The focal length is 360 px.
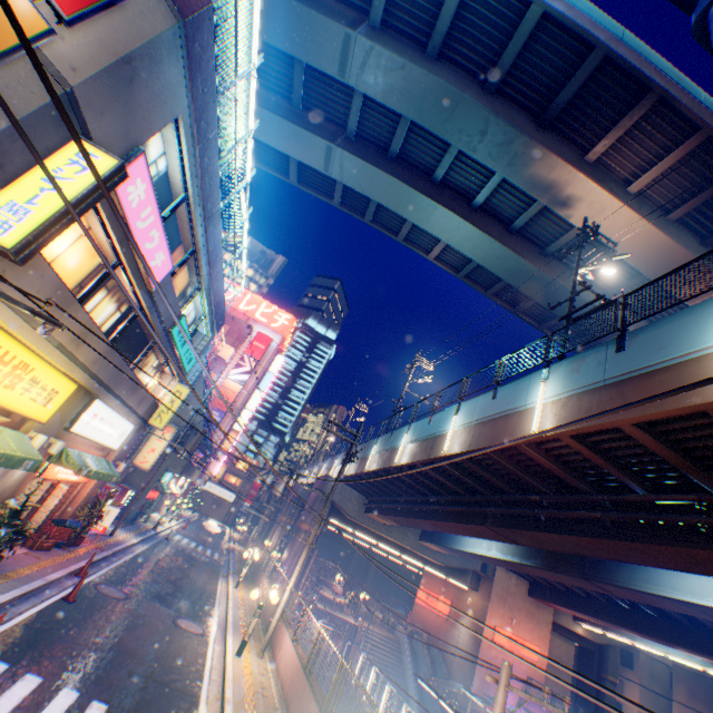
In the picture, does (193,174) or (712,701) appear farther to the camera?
(712,701)

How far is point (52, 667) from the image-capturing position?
26.0 feet

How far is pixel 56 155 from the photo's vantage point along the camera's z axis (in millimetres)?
6211

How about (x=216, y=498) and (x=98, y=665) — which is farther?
(x=216, y=498)

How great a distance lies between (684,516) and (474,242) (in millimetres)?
17398

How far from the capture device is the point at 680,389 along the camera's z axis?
2.18 meters

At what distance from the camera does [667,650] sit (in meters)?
25.5

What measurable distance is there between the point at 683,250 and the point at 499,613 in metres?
30.3

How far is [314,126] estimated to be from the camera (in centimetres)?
2100

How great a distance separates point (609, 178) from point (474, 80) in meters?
8.19

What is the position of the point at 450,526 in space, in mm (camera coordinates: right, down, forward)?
(5124, 9248, 19406)

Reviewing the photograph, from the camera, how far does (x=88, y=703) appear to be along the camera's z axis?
292 inches

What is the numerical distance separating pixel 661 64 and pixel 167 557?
118 ft

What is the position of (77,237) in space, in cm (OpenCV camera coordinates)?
(-668, -284, 853)

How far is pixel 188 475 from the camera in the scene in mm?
32906

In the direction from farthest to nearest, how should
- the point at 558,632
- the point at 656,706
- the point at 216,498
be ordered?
the point at 216,498 → the point at 656,706 → the point at 558,632

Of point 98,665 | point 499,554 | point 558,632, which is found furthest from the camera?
point 558,632

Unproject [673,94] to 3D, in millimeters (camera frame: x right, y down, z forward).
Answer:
(13016, -10775, 14641)

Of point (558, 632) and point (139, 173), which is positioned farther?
point (558, 632)

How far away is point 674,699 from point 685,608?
38.6 metres

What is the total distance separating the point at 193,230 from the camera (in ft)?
40.8

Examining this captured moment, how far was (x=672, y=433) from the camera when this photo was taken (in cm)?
821

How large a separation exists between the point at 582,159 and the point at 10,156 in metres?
21.1
